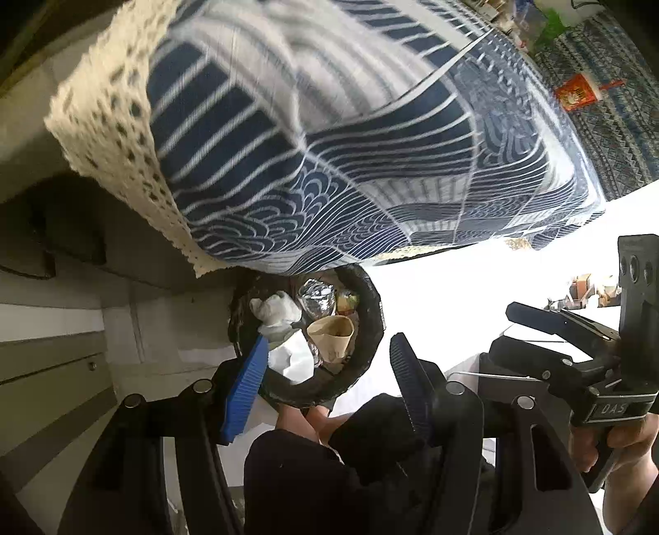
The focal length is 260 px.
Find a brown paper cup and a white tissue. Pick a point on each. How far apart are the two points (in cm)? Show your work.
Brown paper cup: pixel (330, 333), depth ~ 44.2 cm
White tissue: pixel (291, 359), depth ~ 41.2 cm
Gap across the image ~ 7.7 cm
Depth gap = 44.2 - 41.2 = 3.0 cm
Distance = sqrt(gap across the image**2 + depth gap**2) = sqrt(7.7**2 + 3.0**2) = 8.3 cm
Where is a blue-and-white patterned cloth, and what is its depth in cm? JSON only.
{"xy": [321, 134], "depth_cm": 8.4}
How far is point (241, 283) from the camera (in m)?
0.359
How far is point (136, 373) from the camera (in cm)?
65.8
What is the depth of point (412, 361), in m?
0.093
